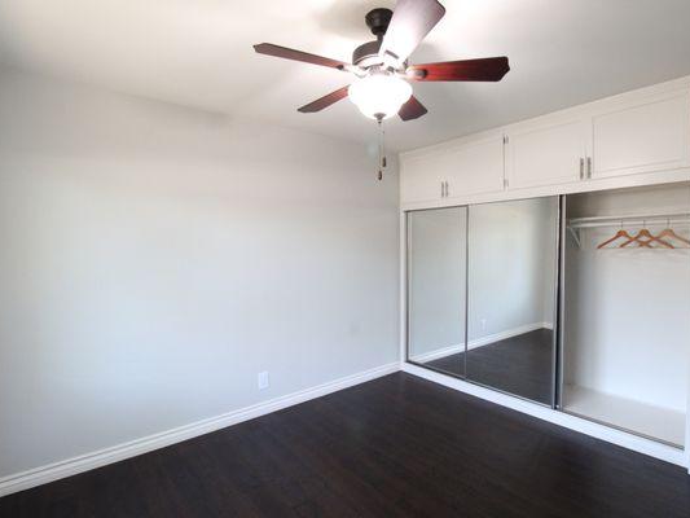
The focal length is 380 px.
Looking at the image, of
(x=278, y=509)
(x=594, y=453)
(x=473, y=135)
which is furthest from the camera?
(x=473, y=135)

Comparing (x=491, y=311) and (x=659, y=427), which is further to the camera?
(x=491, y=311)

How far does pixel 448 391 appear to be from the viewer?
11.6 feet

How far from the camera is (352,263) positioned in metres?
3.67

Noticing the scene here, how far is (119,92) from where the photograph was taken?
247 cm

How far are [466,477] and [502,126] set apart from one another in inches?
103

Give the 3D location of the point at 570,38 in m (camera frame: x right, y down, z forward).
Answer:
(1.09, -1.07, 1.79)

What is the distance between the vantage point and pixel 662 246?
2.82 meters

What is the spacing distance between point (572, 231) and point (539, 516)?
2.21 meters

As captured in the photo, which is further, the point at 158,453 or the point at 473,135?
the point at 473,135

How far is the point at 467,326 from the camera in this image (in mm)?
3618

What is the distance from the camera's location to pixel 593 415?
2783 millimetres

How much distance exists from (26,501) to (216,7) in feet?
9.01

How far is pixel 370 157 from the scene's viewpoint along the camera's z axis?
3770 millimetres

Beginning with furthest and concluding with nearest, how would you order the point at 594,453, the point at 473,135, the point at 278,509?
the point at 473,135
the point at 594,453
the point at 278,509

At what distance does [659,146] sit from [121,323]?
3.61 meters

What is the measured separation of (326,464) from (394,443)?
0.51m

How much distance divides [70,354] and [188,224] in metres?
1.06

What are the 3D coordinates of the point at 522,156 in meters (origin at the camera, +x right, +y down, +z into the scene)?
(1.43, -0.83, 2.98)

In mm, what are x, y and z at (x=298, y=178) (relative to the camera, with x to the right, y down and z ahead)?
(-401, -703, 3291)

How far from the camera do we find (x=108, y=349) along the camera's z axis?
2.47 metres

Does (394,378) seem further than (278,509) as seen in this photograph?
Yes

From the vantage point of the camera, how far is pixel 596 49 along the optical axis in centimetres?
189
